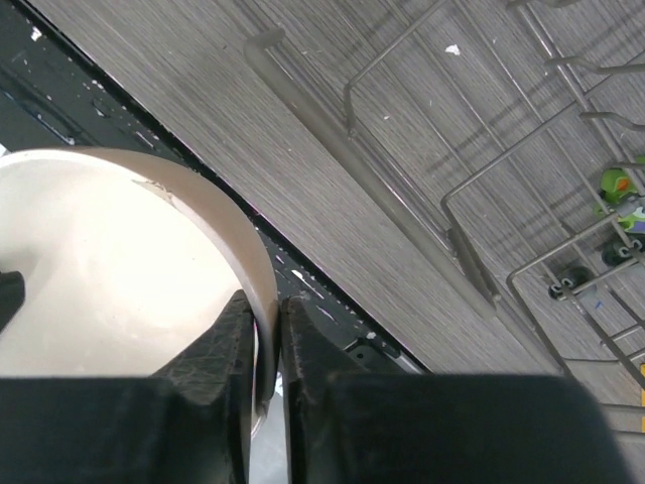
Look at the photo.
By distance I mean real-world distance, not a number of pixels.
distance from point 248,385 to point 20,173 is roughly 0.10 m
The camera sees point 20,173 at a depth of 0.13 m.
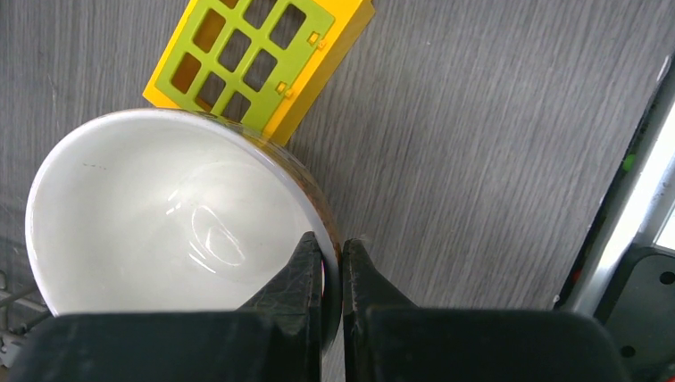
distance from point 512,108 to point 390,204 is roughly 0.07 m
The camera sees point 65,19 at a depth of 0.22 m.
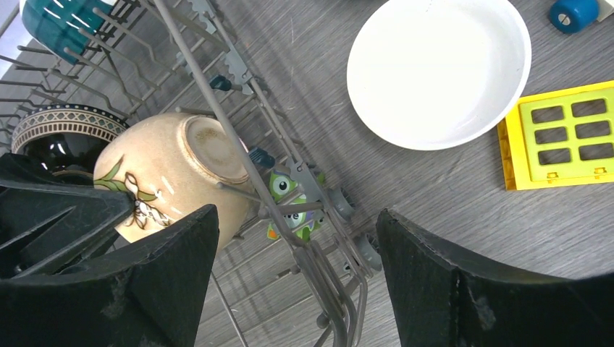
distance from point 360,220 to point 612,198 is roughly 0.18 m
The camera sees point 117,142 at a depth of 0.21 m.
